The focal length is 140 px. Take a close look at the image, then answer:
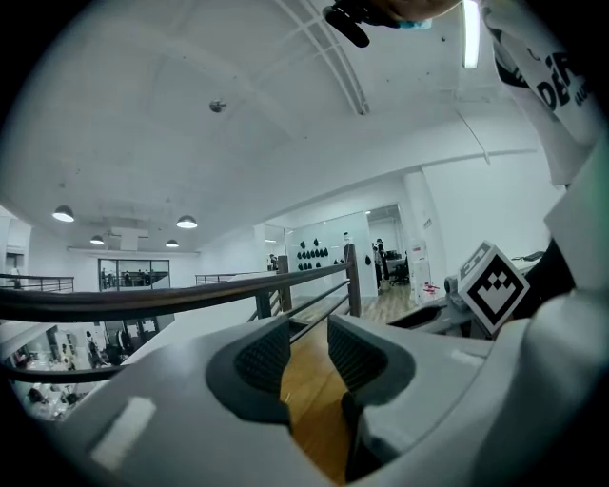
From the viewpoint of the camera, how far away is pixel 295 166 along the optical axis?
253.2cm

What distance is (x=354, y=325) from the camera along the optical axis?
7.3 centimetres

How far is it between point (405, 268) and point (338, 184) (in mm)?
3738

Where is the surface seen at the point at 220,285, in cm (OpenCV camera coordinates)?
(-32.4, 15.1, 47.6)

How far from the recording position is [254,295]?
60.4 cm

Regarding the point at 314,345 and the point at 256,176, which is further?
the point at 256,176

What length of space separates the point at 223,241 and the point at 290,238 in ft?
7.34

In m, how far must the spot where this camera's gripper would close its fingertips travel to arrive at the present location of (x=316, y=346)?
0.52

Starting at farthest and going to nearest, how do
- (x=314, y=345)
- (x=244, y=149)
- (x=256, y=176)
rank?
(x=256, y=176) > (x=244, y=149) > (x=314, y=345)

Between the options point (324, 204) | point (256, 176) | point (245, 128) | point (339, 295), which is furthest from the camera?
point (324, 204)

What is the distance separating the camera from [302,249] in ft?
15.47

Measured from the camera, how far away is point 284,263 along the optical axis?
112.19 inches

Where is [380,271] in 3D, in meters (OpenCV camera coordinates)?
(2.176, 0.787, 3.994)

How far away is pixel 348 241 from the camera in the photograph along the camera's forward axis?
202.7cm

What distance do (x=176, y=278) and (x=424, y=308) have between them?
6445 mm

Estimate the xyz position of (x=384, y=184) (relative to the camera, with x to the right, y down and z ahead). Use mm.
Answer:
(2024, -1606, 3321)

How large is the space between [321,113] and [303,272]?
285.9 cm

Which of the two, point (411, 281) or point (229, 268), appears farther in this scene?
point (229, 268)

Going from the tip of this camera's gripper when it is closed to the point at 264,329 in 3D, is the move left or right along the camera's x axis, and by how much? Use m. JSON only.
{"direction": "left", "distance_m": 0.033}

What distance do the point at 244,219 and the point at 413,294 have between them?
4.22 meters

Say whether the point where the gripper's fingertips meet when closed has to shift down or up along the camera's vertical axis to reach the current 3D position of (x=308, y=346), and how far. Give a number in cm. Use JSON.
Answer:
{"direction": "down", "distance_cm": 34.7}

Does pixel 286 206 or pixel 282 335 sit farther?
pixel 286 206

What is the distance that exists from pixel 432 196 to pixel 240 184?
3957 mm

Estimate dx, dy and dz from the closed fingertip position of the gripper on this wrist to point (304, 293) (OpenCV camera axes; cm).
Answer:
(-11.3, 146.4, 427.0)

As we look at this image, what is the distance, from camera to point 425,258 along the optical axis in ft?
7.41

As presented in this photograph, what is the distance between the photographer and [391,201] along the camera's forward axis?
3.30 m

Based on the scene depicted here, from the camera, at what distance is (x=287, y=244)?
491.9 cm
